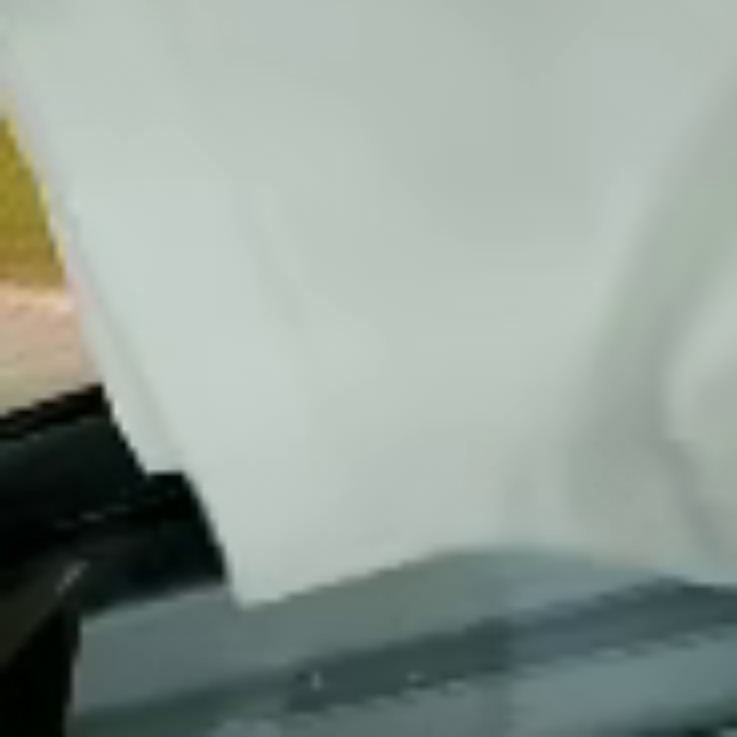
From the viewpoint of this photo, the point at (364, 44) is 23.2 cm away.
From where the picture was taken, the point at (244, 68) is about 24.0 cm away.
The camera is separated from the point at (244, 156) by 24.7 cm.
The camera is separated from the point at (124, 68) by 24.7 cm.
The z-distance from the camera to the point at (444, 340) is 24.9 cm.
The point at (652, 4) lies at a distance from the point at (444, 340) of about 5.3 cm.
